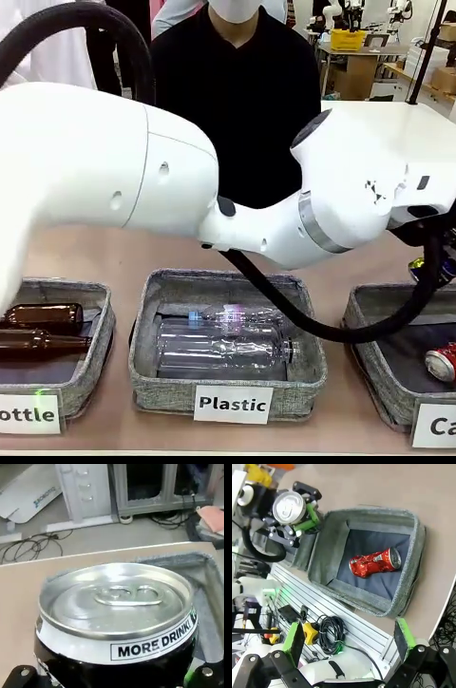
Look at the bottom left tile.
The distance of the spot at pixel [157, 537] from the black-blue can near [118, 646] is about 1.51 metres.
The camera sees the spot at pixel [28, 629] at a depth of 0.37 metres.
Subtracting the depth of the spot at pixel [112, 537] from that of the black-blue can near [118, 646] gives -1.49 metres.
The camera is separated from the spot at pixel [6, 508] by 1.74 metres.
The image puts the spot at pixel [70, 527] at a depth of 1.64 metres.
